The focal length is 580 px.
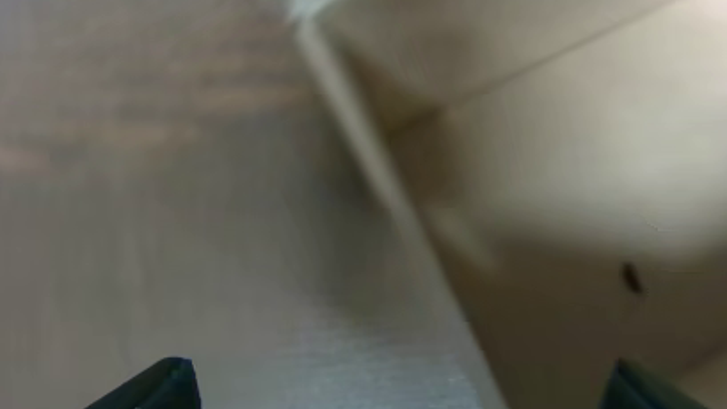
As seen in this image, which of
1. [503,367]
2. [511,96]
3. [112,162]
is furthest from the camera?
[112,162]

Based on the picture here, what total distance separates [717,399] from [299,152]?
0.185m

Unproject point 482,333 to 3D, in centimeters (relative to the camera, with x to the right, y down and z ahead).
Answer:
(4.6, 4.9, 22.0)

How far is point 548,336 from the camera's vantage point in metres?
0.216

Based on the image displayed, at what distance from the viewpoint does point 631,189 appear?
0.222 m

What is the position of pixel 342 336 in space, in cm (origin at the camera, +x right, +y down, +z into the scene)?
(-0.8, 5.2, 22.8)

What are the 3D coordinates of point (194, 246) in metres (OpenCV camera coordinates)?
(-0.070, 0.017, 0.245)

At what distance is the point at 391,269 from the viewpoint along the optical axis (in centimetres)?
23.0

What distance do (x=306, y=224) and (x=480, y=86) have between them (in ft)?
0.302

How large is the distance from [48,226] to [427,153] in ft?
0.546

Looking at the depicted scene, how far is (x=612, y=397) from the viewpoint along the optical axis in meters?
0.091

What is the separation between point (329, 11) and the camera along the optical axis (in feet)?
0.504

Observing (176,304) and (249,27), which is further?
(249,27)

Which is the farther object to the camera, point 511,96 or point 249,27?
point 249,27

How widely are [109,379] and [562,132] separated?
20.9cm

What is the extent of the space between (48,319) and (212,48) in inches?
5.30

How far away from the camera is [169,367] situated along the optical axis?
0.091 metres

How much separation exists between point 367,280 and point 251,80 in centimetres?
10.2

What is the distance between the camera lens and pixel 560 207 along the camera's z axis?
225 millimetres

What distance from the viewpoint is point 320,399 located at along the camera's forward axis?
0.225 m

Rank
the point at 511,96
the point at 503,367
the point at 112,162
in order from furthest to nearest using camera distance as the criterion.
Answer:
the point at 112,162 > the point at 511,96 > the point at 503,367

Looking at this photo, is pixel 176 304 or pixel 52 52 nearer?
pixel 176 304

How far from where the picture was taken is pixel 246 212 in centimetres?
24.4
